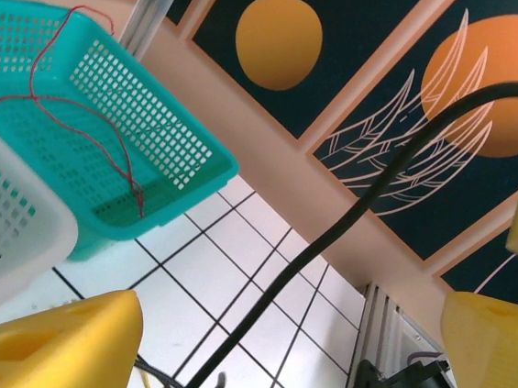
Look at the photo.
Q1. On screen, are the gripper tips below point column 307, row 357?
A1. No

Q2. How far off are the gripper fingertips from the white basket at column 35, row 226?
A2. About 287 millimeters

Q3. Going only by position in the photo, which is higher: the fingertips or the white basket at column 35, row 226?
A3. The white basket at column 35, row 226

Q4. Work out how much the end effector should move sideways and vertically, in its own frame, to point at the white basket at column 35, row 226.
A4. 207 millimeters left; 94 millimeters down

